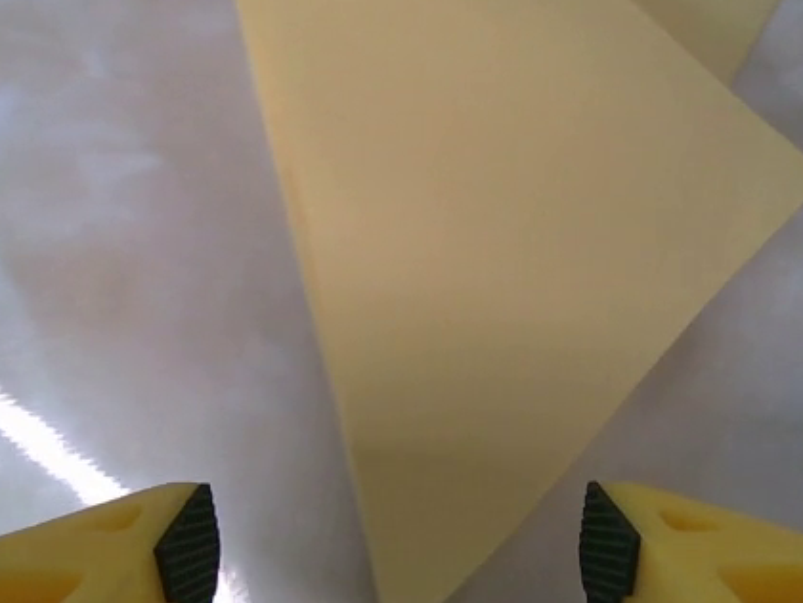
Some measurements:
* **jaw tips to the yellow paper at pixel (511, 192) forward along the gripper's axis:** 4.7cm.
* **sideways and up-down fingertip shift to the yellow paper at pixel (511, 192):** Right: 1.9cm, then up: 2.5cm.
